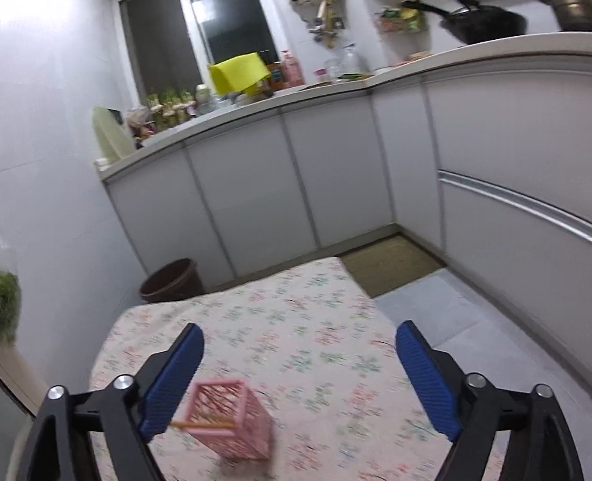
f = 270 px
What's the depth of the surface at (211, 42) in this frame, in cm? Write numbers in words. One hundred thirty-four centimetres.
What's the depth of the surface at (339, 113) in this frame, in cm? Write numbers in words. One hundred two centimetres.
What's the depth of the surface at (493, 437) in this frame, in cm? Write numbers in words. Four centimetres.
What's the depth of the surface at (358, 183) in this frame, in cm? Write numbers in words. One hundred fifteen centimetres.
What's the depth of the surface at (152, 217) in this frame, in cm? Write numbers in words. One hundred two centimetres.
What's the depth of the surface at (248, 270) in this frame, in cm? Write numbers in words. One hundred nineteen centimetres.
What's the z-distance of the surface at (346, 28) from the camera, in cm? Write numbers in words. One hundred twenty-nine centimetres.
